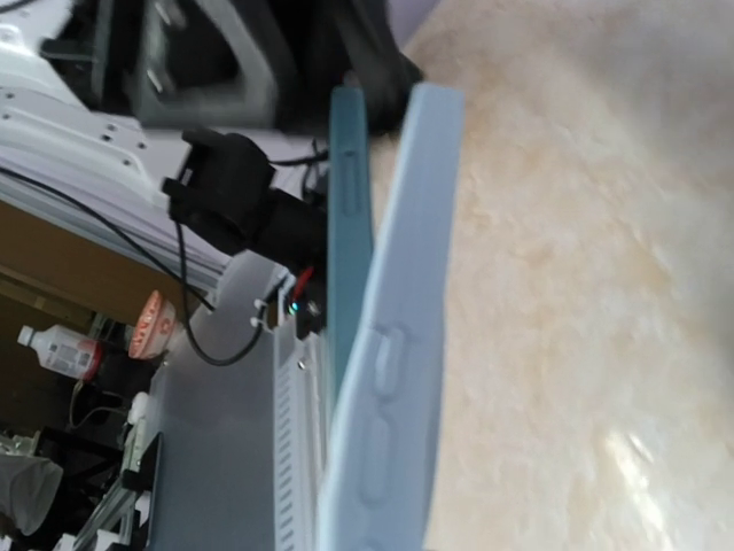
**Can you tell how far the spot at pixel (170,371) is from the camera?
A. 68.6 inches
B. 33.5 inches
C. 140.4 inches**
B

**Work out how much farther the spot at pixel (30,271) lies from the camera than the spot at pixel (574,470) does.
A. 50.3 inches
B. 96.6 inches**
A

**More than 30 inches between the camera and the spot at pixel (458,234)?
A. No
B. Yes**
A

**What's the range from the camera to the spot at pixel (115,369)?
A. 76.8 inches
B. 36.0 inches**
B

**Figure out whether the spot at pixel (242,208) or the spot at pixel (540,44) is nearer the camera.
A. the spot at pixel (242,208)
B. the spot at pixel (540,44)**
B

